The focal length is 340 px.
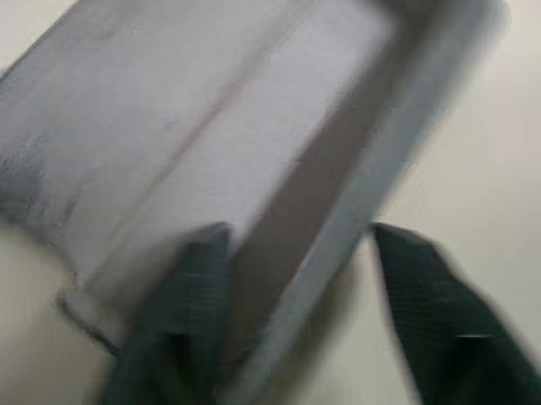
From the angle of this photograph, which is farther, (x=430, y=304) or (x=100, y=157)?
(x=100, y=157)

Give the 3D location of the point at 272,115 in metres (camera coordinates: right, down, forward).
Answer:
(0.001, -0.033, 0.124)

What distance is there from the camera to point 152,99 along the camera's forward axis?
124 millimetres

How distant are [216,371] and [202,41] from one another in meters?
0.117

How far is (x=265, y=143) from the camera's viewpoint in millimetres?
120

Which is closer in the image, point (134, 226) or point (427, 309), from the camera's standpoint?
point (427, 309)

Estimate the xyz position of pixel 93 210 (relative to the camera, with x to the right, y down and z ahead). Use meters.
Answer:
(-0.059, 0.002, 0.110)

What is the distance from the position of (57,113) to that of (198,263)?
0.087 metres

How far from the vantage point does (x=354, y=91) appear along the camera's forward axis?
12.4 centimetres

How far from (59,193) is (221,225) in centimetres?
5.6

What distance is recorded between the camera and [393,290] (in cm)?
8.6

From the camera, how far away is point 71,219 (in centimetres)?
10.9

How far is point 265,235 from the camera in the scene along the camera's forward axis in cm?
10.1

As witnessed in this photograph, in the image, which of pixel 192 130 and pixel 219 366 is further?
pixel 192 130

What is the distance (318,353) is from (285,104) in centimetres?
8.6

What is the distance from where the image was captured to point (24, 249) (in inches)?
3.91

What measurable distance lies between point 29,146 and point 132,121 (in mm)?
35

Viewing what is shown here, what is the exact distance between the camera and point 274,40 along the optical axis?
132 millimetres

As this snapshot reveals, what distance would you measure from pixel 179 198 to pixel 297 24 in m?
0.084

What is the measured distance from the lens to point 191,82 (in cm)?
12.7

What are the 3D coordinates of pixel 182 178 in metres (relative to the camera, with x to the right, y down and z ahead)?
(-0.031, -0.009, 0.117)
